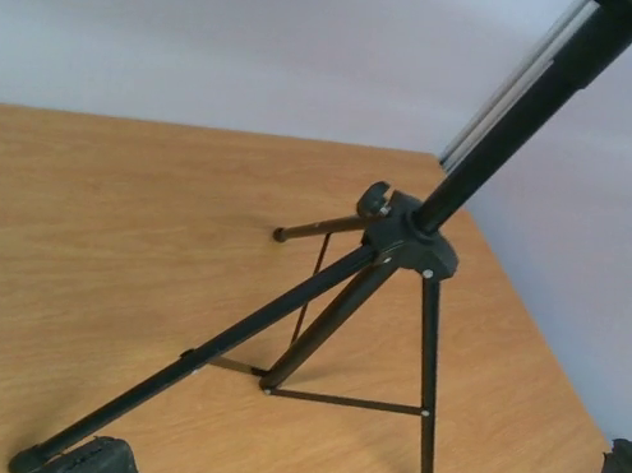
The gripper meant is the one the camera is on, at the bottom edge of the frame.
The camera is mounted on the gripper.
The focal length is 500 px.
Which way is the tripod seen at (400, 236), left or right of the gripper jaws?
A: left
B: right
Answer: B: right
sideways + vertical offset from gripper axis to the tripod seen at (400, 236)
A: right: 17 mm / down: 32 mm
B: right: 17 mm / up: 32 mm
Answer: A: right: 17 mm / down: 32 mm
